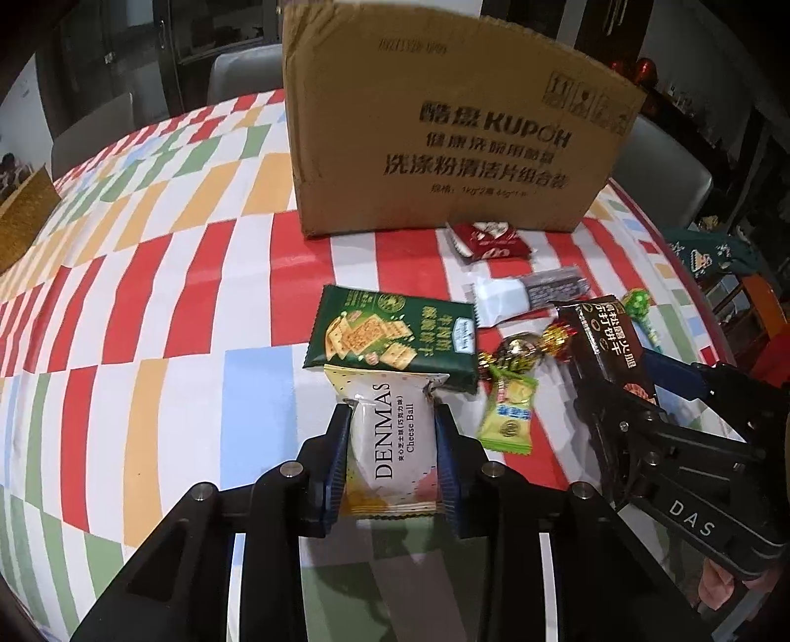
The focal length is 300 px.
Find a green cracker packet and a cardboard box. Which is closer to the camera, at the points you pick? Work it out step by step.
Green cracker packet: pixel (360, 328), depth ≈ 14.8 cm
Cardboard box: pixel (423, 116), depth ≈ 12.6 cm
Compare the depths: 12.6 < 14.8
Answer: cardboard box
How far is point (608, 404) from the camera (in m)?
0.111
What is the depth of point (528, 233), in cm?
21.8
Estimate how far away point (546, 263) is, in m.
0.202
